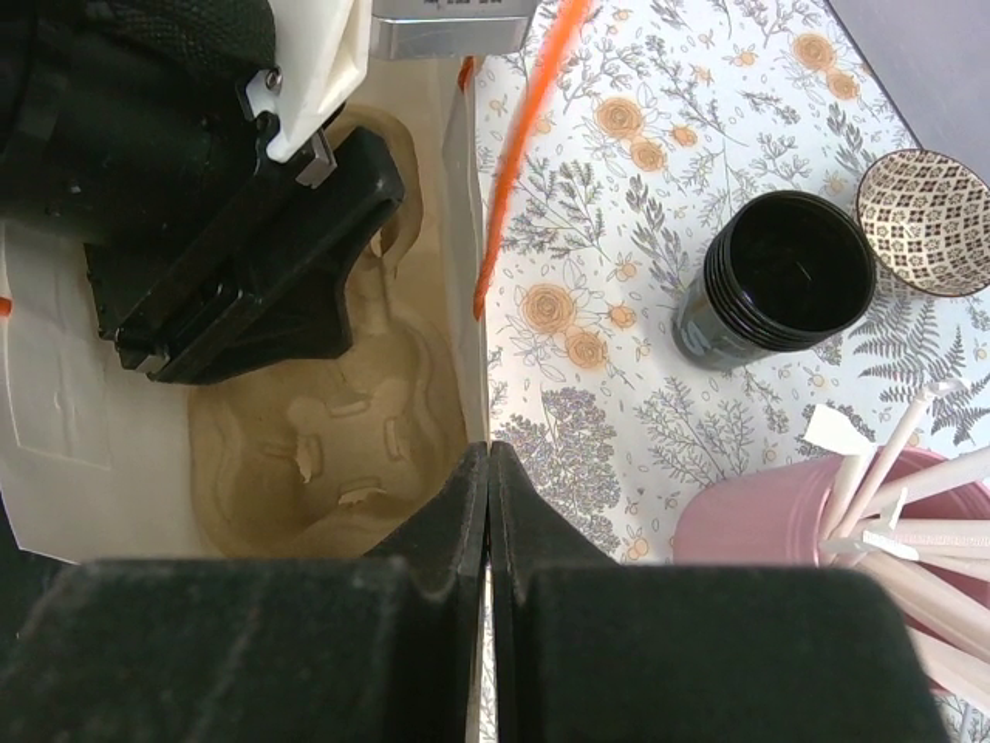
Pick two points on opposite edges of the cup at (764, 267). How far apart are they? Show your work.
True size ≈ 8.7 cm
Edges: (748, 203), (786, 350)
Size in the image = √((786 − 748)² + (350 − 203)²) = 152 px
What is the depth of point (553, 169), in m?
0.479
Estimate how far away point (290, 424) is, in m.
0.253
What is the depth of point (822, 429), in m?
0.233
